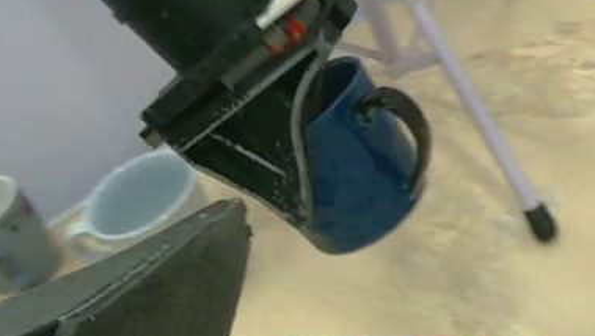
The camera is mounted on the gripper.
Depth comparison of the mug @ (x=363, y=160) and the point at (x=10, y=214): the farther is the point at (x=10, y=214).
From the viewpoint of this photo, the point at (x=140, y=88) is 29.6 in away.
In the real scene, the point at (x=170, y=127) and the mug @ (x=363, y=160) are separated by 3.8 in, point to point.
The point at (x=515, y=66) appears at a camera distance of 24.7 in.
